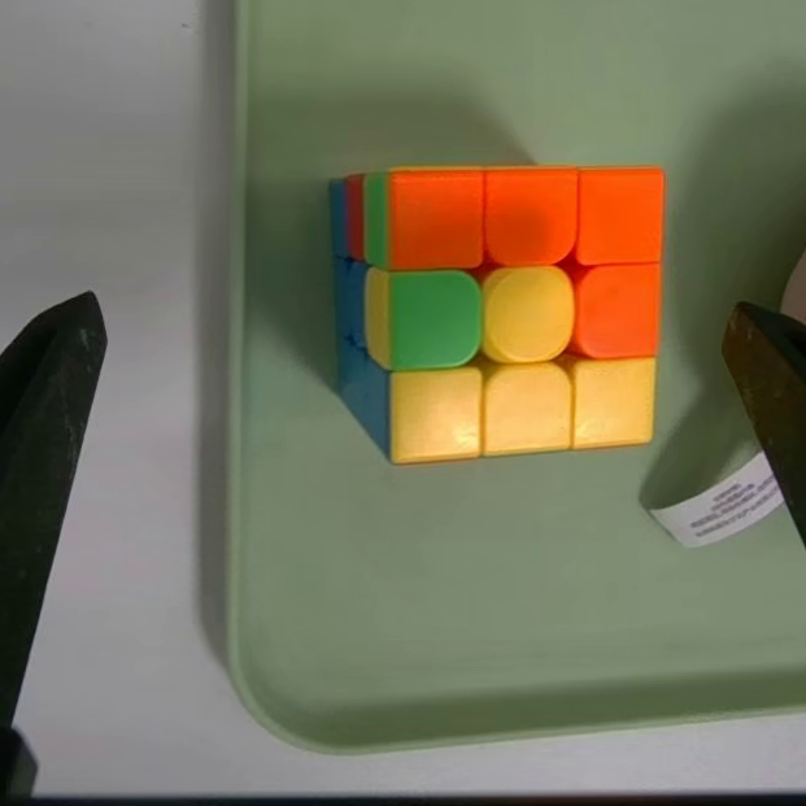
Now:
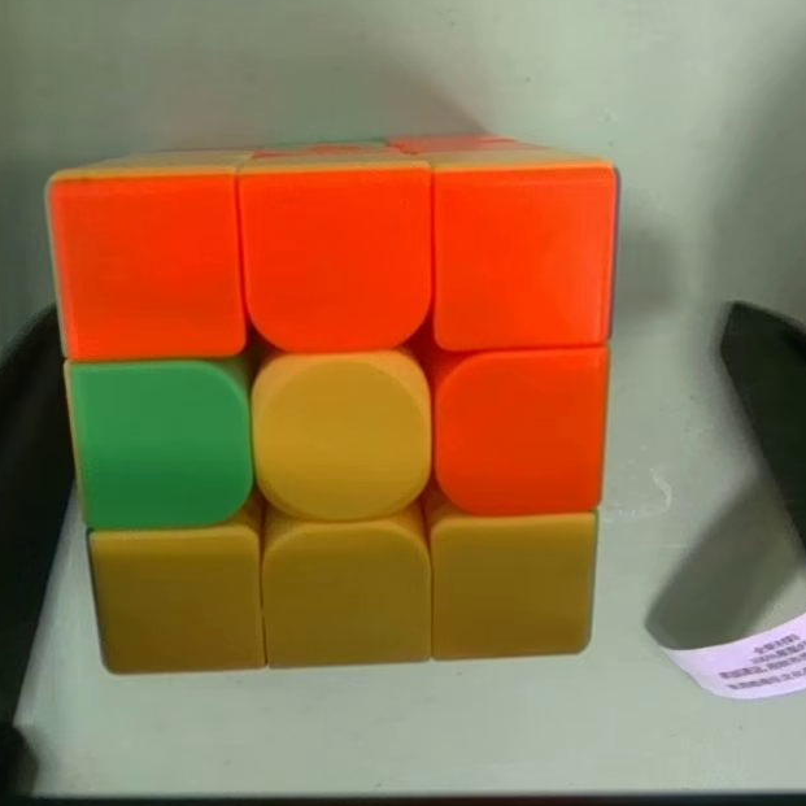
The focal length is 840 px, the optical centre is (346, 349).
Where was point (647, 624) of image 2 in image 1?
[639, 496]
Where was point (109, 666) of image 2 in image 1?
[392, 458]
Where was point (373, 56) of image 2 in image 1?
[470, 118]
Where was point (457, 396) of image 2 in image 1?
[587, 290]
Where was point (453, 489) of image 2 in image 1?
[583, 344]
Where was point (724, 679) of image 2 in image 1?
[693, 528]
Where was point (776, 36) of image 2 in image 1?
[701, 112]
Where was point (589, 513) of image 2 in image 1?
[652, 358]
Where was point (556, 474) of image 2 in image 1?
[634, 334]
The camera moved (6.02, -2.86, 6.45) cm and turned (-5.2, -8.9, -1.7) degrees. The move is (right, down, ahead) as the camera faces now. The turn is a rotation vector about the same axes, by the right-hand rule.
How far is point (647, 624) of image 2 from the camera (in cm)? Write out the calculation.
Match in image 1: (639, 496)
Lens distortion: small
Corrected for the turn = (639, 496) rotated by (5.2, 8.9, 1.7) degrees = (786, 437)
Parallax in y = 437 − 624 = -187 px
Pixels from centre = 437 − 349 = 88 px
Depth = (focal length × move down − pixels from centre × move ahead) / parallax = (840 × (-2.86) − 88 × 6.45) / (-187) = (-2402.4 − 567.6) / (-187) = -2970 / (-187) = 15.9 cm
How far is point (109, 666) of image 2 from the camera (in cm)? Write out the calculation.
Match in image 1: (392, 458)
Lens distortion: small
Corrected for the turn = (392, 458) rotated by (5.2, 8.9, 1.7) degrees = (522, 386)
Parallax in x = 522 − 109 = 413 px
Pixels from centre = 522 − 346 = 176 px
Depth = (focal length × move right − pixels from centre × move ahead) / parallax = (840 × 6.02 − 176 × 6.45) / 413 = (5056.8 − 1135.2) / 413 = 3921.6 / 413 = 9.5 cm
